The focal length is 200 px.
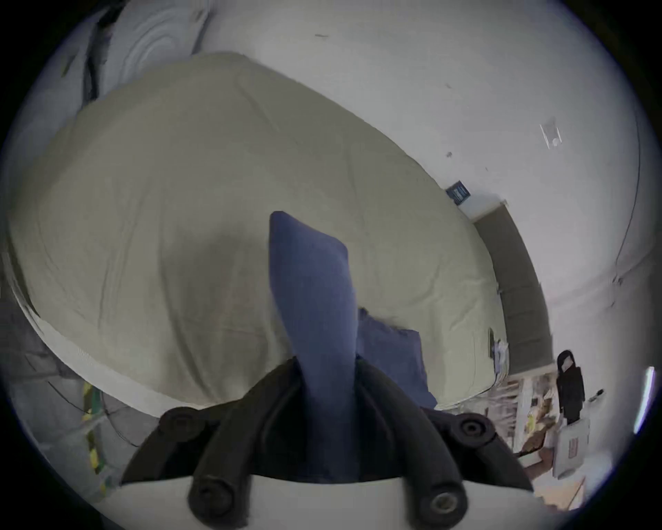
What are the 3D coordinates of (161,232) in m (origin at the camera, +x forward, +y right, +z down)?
(0.193, -0.226, -0.044)

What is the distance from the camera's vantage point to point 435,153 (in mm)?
953

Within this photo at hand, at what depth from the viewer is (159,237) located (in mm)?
190

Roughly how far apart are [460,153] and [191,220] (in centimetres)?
135.1

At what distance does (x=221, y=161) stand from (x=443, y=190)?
1.188 metres

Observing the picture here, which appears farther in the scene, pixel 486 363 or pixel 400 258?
pixel 486 363

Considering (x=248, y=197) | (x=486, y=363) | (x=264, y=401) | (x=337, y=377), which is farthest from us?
(x=486, y=363)

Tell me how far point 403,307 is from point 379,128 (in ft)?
3.293

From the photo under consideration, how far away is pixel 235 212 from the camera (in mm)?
264

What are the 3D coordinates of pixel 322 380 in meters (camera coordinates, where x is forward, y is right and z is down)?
(0.079, -0.004, 0.052)

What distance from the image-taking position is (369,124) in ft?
2.670

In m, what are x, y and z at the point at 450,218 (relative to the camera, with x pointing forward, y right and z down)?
(0.851, 0.598, -0.238)

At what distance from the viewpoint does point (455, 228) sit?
83.7cm

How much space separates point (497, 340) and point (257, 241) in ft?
3.669

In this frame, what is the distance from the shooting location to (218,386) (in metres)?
0.174

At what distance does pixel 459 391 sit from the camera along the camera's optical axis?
420 millimetres

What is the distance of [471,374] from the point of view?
0.488 metres

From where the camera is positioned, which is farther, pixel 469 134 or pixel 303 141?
pixel 469 134

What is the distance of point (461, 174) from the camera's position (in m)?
1.018

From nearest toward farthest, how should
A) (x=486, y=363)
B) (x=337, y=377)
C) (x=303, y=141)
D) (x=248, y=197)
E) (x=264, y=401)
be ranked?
1. (x=264, y=401)
2. (x=337, y=377)
3. (x=248, y=197)
4. (x=303, y=141)
5. (x=486, y=363)

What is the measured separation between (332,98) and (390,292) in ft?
3.340

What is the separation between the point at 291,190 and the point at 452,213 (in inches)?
37.23

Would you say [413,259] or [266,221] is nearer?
[266,221]
